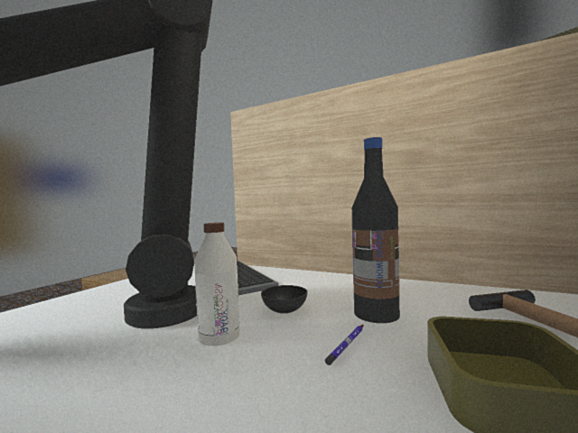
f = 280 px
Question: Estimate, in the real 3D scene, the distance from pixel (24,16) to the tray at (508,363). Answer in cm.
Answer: Roughly 80.0 centimetres in a straight line.

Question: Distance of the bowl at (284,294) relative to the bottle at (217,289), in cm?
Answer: Close to 19.4 centimetres.

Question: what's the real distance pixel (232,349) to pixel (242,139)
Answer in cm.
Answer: About 96.7 centimetres apart.

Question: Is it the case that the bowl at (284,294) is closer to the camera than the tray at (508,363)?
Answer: no

